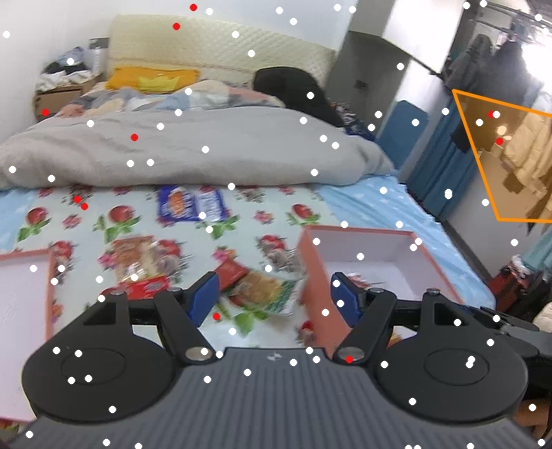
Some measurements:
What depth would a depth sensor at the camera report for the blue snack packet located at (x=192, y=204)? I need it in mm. approx. 635 mm
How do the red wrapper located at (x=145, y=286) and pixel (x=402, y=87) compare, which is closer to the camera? the red wrapper located at (x=145, y=286)
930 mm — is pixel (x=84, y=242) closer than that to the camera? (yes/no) yes
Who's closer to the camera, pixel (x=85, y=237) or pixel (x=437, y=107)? pixel (x=85, y=237)
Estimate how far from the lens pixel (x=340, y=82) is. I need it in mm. approx. 2053 mm
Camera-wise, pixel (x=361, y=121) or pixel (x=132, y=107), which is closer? pixel (x=132, y=107)
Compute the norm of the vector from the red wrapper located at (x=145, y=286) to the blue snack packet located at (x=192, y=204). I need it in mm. approx. 260 mm
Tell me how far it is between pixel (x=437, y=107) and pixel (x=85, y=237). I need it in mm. approx. 2722 mm
